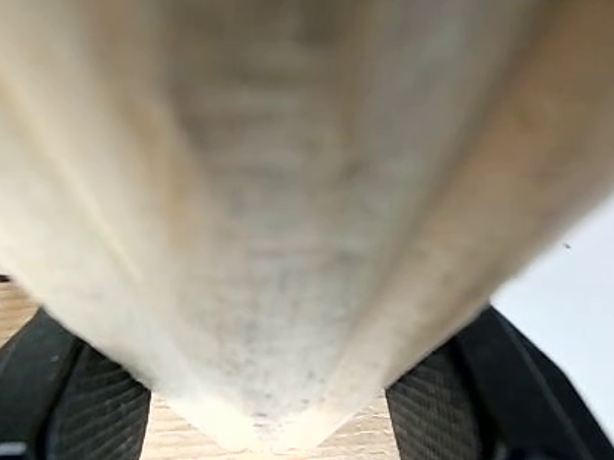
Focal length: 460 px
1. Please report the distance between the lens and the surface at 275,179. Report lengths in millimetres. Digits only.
45
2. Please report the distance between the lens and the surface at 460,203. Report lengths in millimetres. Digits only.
50
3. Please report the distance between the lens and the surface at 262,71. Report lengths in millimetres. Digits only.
39
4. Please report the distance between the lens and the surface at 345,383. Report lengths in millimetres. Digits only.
71
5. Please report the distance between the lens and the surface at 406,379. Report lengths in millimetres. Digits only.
77
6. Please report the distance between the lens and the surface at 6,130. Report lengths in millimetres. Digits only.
41
